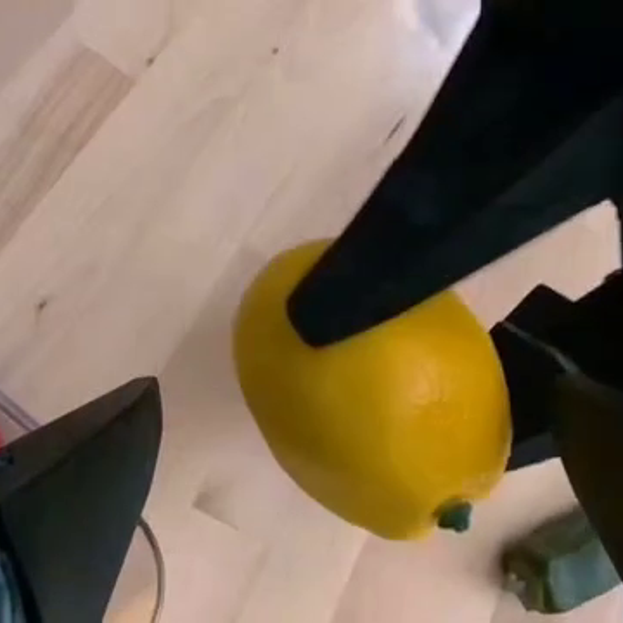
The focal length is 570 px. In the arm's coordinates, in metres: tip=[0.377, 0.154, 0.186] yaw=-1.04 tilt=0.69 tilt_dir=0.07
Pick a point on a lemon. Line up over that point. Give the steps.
Lemon: pixel (374, 398)
Spot straight below the gripper: (351, 408)
Gap right in the image ≈ -0.001 m
Gap up in the image ≈ 0.001 m
Image right, in the arm's axes = (cos(yaw), sin(yaw)) = (cos(-1.04), sin(-1.04)) = (0.506, -0.862)
Image up, in the arm's axes = (-sin(yaw), cos(yaw)) = (0.862, 0.506)
Move = gap right × image right + gap up × image up = -0.001 × (0.506, -0.862) + 0.001 × (0.862, 0.506) = (0.000, 0.001) m
Goal = tip + move = (0.377, 0.154) + (0.000, 0.001) = (0.377, 0.155) m
Distance to move = √(0.000² + 0.001²) = 0.001 m
Lined up to begin with (within 0.02 m)? 0.001 < 0.02, so yes
